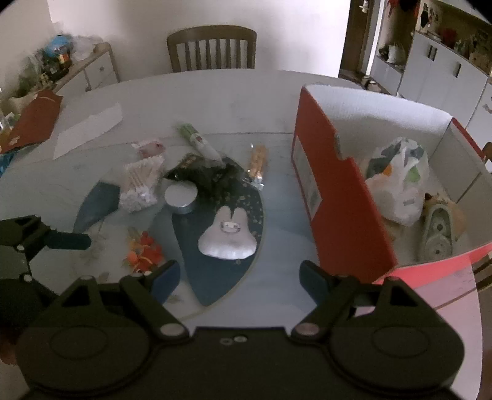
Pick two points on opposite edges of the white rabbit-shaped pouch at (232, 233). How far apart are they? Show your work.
True span ≈ 4.6 cm
Endpoints: (205, 230), (253, 236)
Apparent span = √((253 − 205)² + (236 − 230)²) = 48 px
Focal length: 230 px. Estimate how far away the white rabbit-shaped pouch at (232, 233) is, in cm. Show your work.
Distance from the camera = focal length × true span ÷ apparent span = 230 × 4.6 ÷ 48 = 22.0 cm
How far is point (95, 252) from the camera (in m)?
0.222
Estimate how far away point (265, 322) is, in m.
0.185
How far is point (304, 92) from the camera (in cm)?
21.4
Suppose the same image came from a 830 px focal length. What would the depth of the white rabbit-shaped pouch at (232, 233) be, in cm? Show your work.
Distance from the camera = focal length × true span ÷ apparent span = 830 × 4.6 ÷ 48 = 79.5 cm
